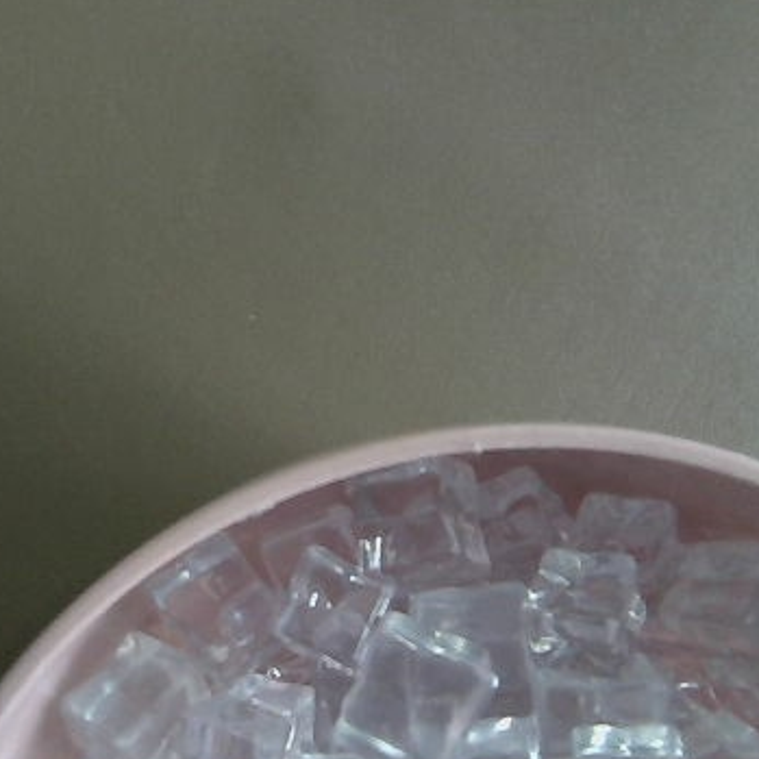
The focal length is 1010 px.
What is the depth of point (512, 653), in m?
0.193
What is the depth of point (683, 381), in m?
0.252
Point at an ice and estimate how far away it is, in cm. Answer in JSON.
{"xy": [422, 688], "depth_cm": 18.7}
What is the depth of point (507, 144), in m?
0.238
